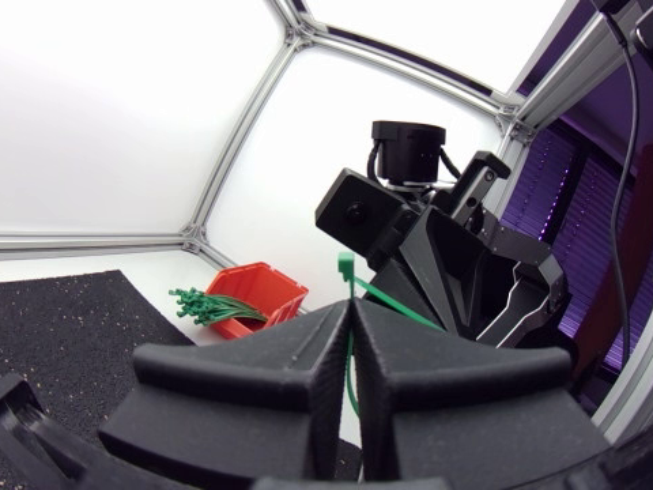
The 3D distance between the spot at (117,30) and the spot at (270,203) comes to 24.4 inches.
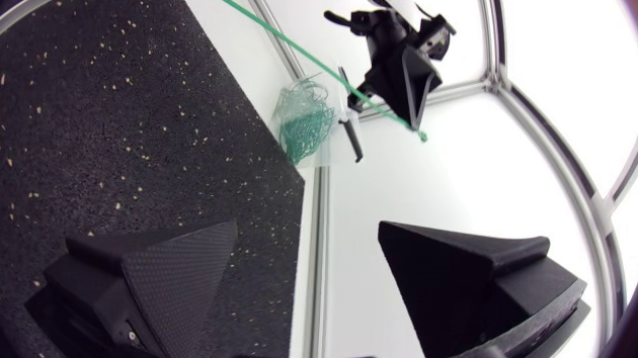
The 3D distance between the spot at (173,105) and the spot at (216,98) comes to 3.7 inches.
